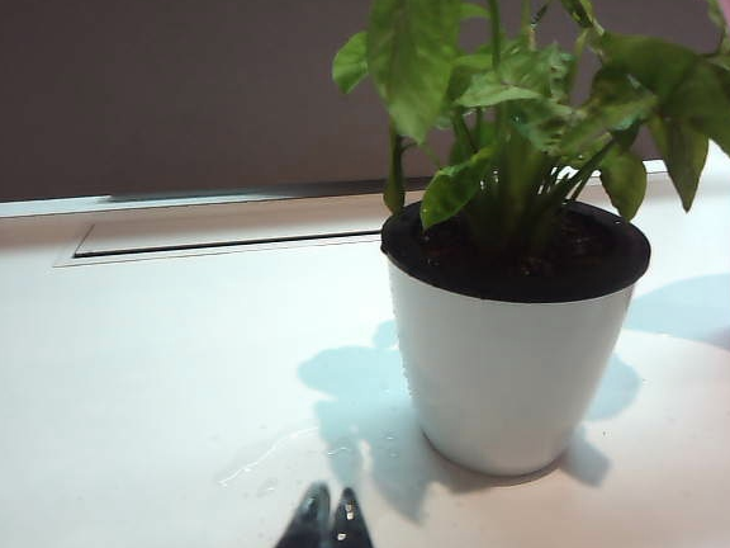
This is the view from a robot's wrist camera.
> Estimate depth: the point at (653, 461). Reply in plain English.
Measured from the camera, the point at (653, 461) is 32 cm away.
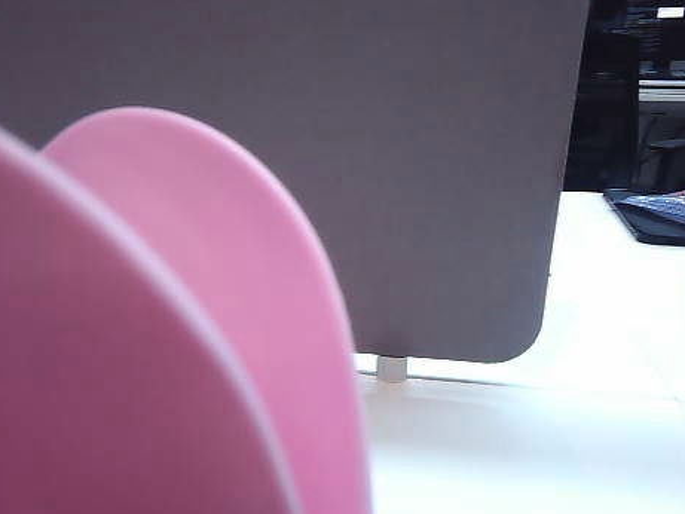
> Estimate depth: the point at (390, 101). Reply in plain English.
Measured from the camera, the point at (390, 101) is 43 cm away.
